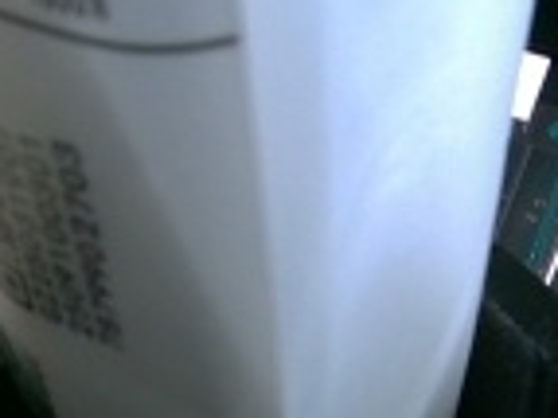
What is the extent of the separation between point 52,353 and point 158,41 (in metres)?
0.03

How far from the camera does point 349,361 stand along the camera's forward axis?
6.4 cm

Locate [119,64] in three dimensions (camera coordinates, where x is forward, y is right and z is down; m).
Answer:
(0.046, -0.009, -0.008)

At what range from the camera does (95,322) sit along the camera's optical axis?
0.199 ft

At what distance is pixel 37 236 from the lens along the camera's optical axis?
0.190 feet

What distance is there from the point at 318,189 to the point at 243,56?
0.01 metres

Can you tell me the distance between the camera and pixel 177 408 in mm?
63

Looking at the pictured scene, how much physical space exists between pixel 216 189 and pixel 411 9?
1.6 centimetres

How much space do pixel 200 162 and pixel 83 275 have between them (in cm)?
1.5

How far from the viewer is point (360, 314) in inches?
2.48

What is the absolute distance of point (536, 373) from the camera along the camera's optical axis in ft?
0.26

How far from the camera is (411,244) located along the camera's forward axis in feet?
0.21

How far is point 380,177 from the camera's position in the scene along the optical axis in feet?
0.19

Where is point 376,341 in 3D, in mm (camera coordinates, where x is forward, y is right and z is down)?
(66, 7, 10)

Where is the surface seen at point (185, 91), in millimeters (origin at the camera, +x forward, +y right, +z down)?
(46, -5, -6)

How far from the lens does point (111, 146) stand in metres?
0.05
